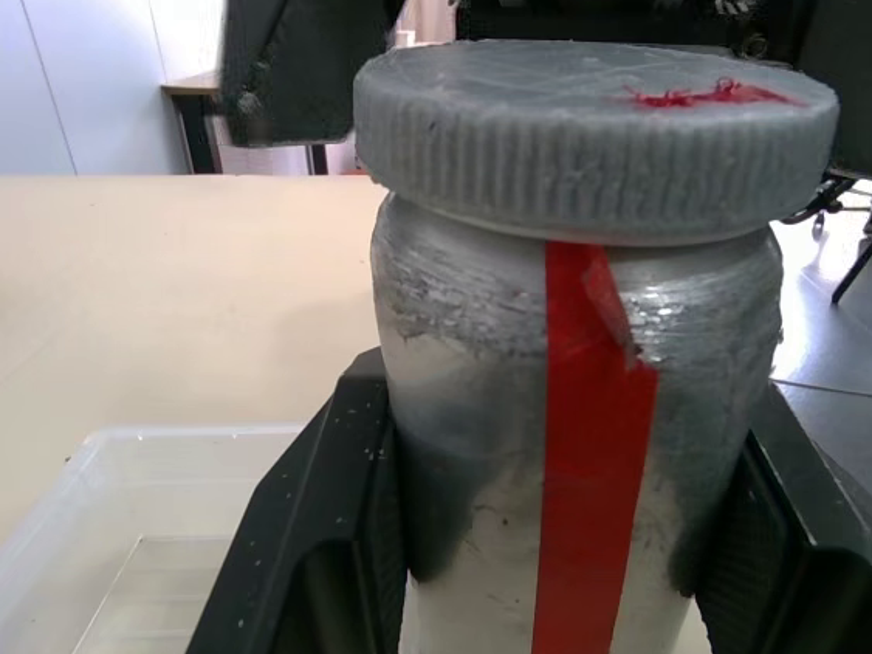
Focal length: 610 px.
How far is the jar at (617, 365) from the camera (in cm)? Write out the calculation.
True size ≈ 4.0 cm
Edge pixels: (386, 365), (769, 365)
Apparent size = 769 - 386 = 383 px
Distance from the camera = focal length * true size / apparent size = 610 * 4.0 / 383 = 6.4 cm
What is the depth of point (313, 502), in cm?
6.0
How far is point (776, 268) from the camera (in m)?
0.062
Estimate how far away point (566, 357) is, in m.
0.055
